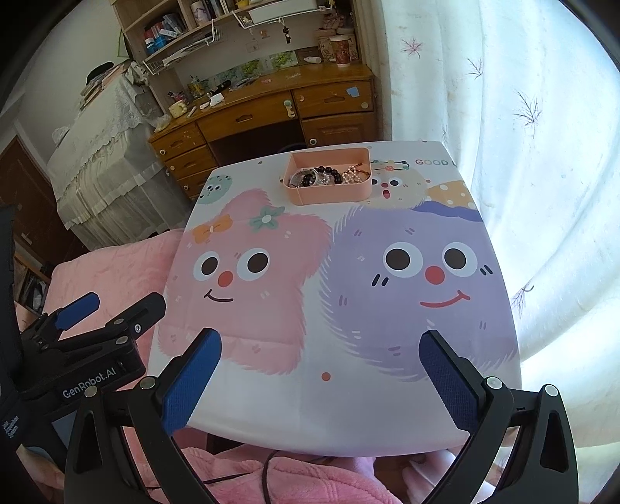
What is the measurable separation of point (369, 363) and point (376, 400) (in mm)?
54

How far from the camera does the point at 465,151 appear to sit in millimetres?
403

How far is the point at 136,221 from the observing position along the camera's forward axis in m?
1.334

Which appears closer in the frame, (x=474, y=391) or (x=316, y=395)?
(x=474, y=391)

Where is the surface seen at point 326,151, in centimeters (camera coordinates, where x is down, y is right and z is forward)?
(-26.2, 1.3, 49.5)

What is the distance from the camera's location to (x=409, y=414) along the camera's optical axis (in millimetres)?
261

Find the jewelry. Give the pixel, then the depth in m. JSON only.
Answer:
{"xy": [329, 176], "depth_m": 0.502}

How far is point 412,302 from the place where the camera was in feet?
1.115

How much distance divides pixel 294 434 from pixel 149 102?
1707 millimetres

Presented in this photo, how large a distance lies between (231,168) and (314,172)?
0.313 m

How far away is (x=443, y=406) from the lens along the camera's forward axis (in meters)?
0.255

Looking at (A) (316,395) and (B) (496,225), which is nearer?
(A) (316,395)

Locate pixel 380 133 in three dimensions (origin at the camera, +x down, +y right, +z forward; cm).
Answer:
(-62.7, 28.3, 97.7)

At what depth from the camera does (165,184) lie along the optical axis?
121.9cm

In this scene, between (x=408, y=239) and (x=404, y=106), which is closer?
(x=408, y=239)

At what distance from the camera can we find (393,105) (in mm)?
574

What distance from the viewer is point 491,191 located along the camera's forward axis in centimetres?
32.6

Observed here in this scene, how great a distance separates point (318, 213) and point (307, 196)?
0.041 m
